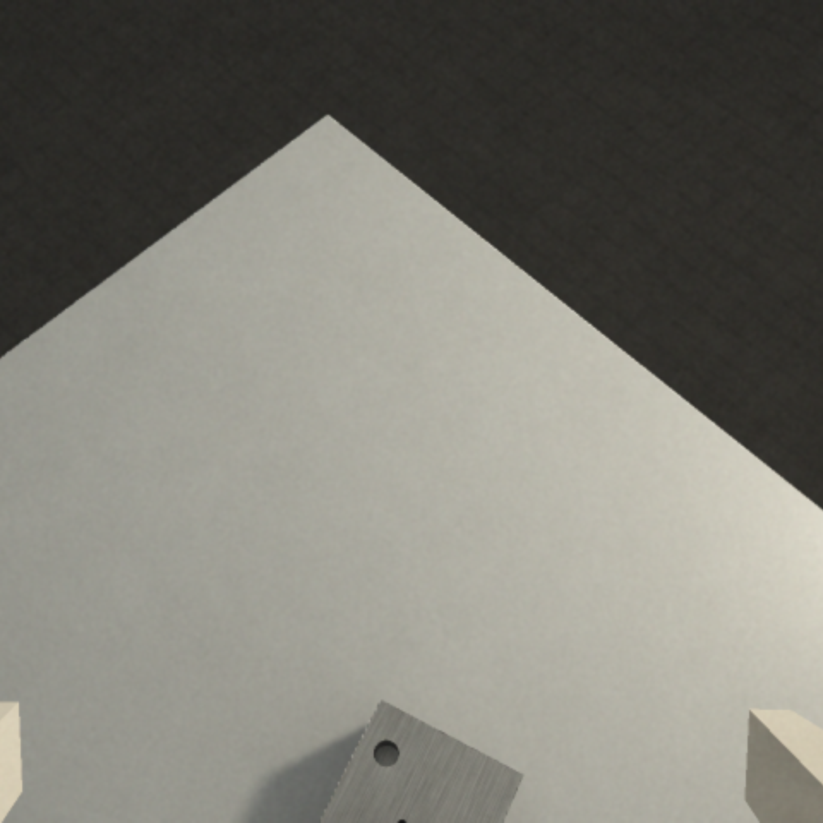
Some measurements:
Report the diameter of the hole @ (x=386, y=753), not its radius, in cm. around 1.0 cm
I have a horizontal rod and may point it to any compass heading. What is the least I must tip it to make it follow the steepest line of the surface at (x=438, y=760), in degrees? around 0°
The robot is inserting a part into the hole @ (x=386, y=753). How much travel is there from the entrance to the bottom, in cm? around 1.6 cm
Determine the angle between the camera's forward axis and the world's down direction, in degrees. around 26°
